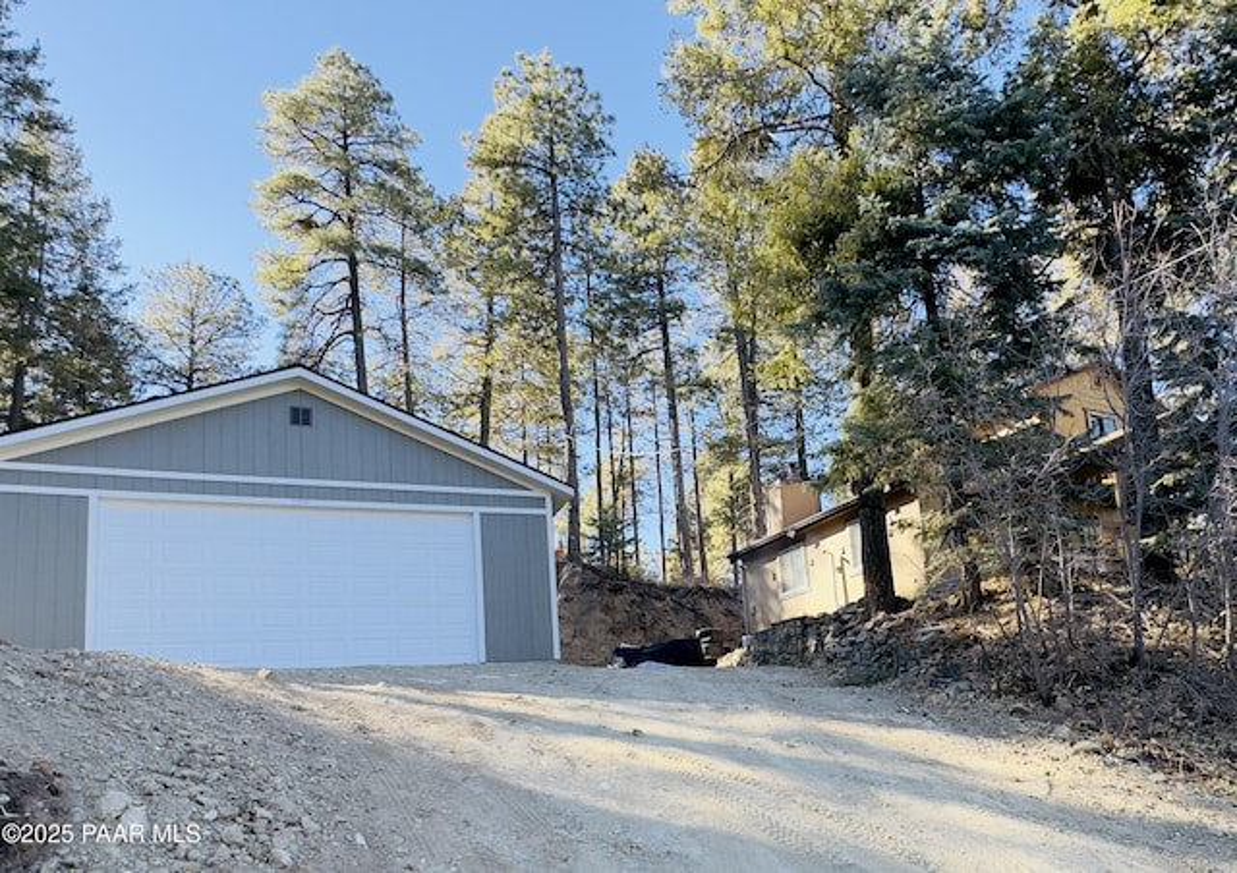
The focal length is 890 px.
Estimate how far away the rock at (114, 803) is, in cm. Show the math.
Edges: (97, 805), (131, 805)
Real size ≈ 16.9 cm
Size in pixels = 131 - 97 = 34 px
Distance from the camera = focal length × real size / size in pixels = 890 × 16.9 / 34 = 442.4 cm
